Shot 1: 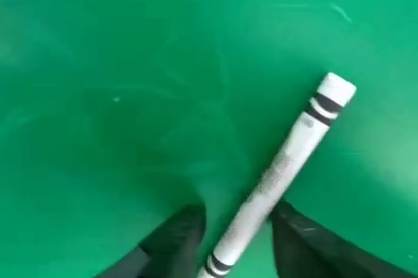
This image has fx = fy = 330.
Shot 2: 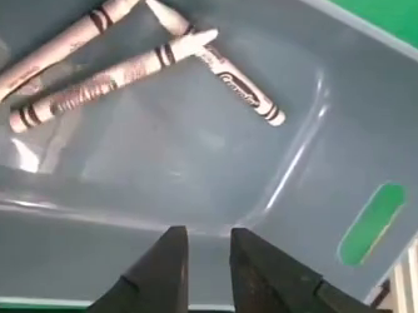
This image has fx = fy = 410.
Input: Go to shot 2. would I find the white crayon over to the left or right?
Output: left
